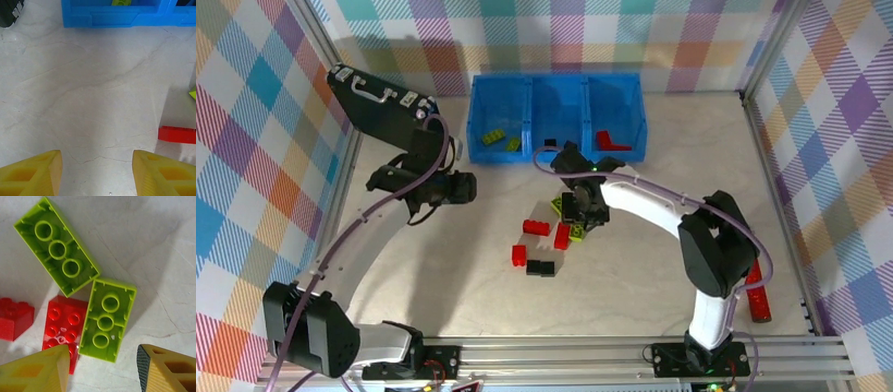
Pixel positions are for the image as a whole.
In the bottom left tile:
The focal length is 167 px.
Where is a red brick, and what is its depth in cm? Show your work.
Position in the image: (60, 326)
Edge pixels: (44, 331), (80, 337)
Span in pixels = sqrt((80 - 44)^2 + (337 - 331)^2) = 36 px
Physical span ≈ 3.0 cm
Depth = focal length * physical span / span in pixels = 167 * 3.0 / 36 = 13.9 cm
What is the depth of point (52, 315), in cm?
13.0
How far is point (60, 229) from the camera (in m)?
0.126
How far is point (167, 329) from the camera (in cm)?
14.7
